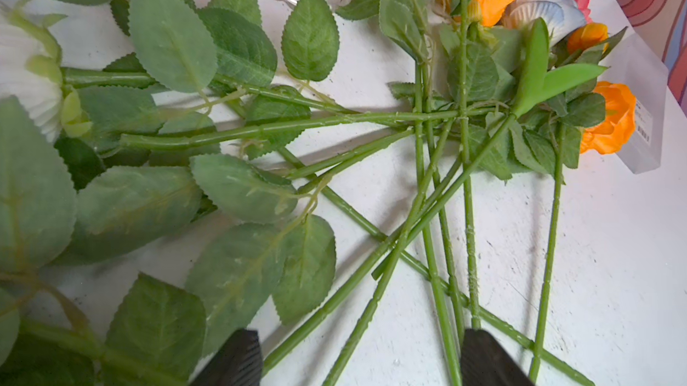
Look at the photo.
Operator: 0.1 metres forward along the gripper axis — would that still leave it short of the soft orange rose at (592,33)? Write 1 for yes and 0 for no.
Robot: 1
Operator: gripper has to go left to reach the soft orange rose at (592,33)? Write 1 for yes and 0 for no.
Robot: 0
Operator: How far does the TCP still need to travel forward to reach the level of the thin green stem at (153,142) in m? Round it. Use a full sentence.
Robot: Measured along the approach axis, the fingertips are short of the thin green stem at (153,142) by 0.09 metres.
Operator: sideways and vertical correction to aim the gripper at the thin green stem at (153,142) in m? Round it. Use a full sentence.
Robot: In the wrist camera view, aligning the jaws with the thin green stem at (153,142) takes a move of 0.09 metres left and 0.01 metres up.
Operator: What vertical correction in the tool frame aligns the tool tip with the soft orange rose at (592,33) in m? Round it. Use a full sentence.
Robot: In the gripper frame, the vertical correction needed to align with the soft orange rose at (592,33) is 0.02 metres up.
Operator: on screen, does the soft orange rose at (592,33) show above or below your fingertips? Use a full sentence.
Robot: The soft orange rose at (592,33) appears above the fingertips in the picture.
